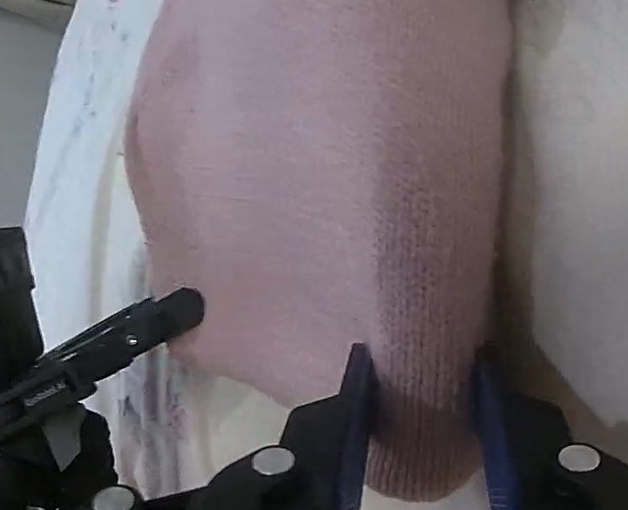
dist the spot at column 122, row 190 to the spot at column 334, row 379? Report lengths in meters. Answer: 0.43 m
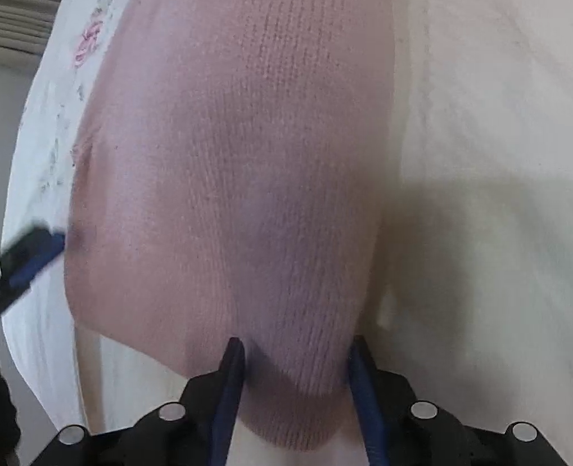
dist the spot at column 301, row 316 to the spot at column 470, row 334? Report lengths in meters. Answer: 0.06 m
